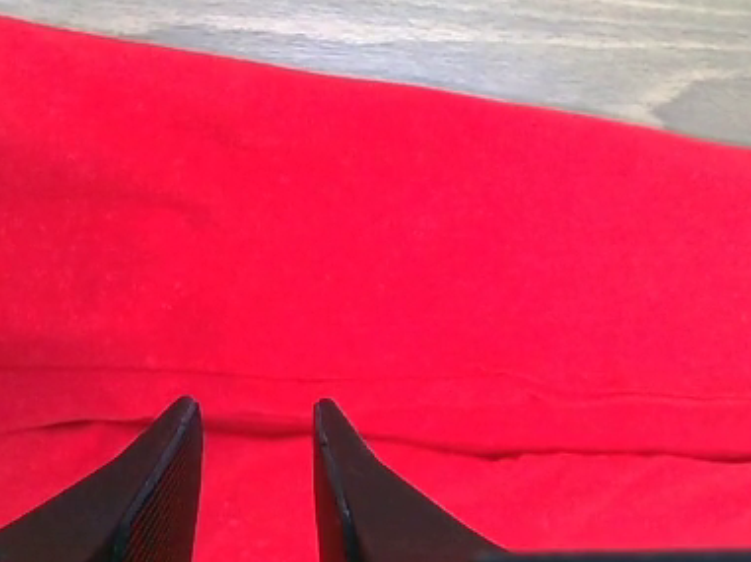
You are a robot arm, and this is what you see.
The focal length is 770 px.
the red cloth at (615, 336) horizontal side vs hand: right
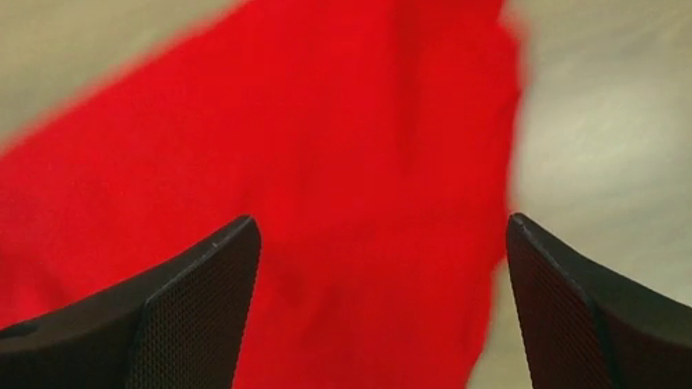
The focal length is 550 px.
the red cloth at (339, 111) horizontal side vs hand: left
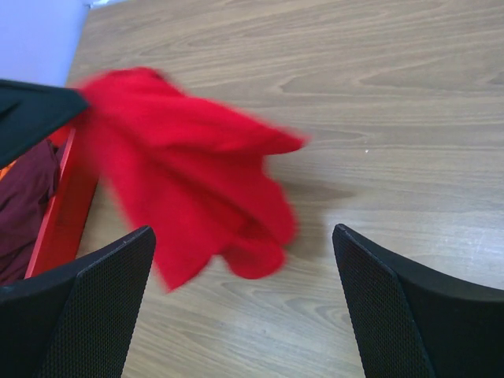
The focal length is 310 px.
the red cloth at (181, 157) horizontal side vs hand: left
